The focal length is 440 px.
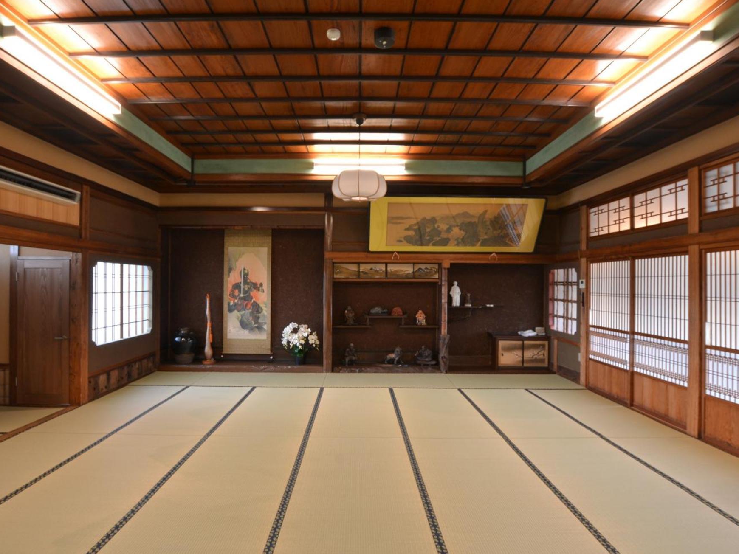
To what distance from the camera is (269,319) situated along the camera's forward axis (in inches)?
303

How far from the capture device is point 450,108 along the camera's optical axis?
479cm

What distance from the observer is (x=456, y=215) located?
276 inches

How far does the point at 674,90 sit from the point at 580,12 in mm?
1075

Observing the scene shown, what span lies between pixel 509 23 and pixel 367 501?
347 centimetres

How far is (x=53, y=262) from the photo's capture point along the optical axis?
5.10m

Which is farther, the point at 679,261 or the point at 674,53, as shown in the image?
the point at 679,261

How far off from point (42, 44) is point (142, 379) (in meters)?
4.69

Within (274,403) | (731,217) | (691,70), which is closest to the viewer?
(691,70)

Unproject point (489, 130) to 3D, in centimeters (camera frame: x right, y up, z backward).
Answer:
(147, 179, -549)

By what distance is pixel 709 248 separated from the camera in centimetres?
424

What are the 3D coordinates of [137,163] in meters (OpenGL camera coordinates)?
(-3.00, 1.46, -5.61)

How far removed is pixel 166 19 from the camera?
3056 mm

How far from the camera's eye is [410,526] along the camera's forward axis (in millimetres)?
2578

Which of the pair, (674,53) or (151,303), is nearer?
(674,53)

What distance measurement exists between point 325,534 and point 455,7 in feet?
11.4

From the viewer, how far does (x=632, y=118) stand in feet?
13.4

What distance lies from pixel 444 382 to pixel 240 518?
441cm

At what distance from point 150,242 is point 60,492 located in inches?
188

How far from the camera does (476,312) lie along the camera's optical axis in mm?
7814

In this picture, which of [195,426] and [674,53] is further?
[195,426]

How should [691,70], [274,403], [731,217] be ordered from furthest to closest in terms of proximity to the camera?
[274,403], [731,217], [691,70]

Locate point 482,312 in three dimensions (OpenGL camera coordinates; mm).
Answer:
(1975, -623, -7822)
